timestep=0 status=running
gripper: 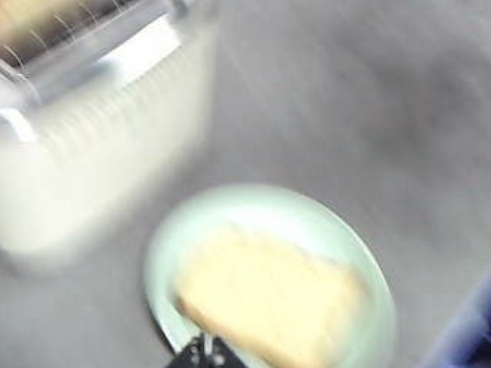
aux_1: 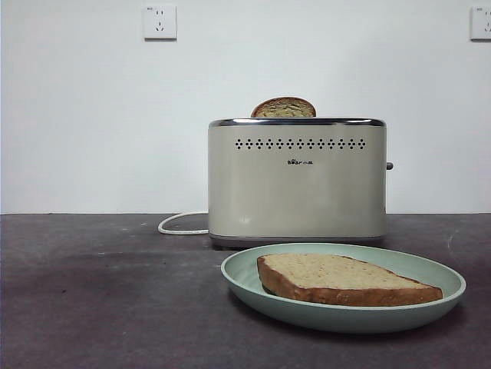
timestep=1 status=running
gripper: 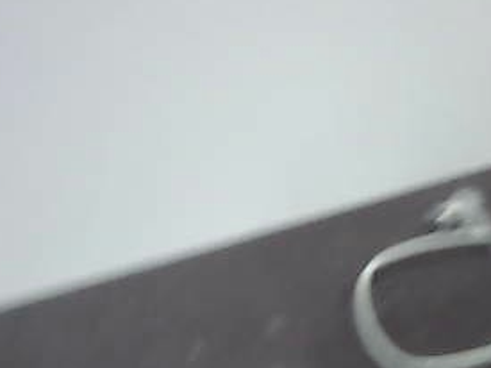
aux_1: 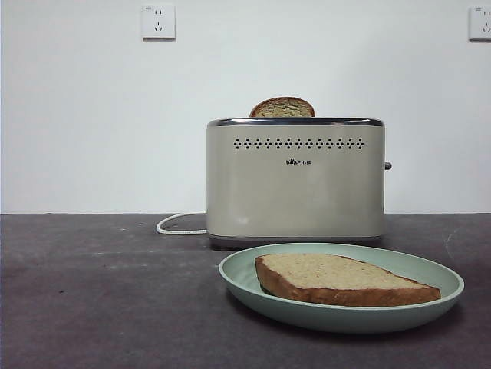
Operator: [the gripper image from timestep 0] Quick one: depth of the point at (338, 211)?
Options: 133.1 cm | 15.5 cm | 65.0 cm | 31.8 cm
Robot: 65.0 cm
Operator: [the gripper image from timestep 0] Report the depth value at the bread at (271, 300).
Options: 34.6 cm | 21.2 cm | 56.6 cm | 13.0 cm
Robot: 56.6 cm
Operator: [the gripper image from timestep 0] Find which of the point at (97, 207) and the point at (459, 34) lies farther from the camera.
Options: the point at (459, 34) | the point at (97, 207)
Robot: the point at (459, 34)
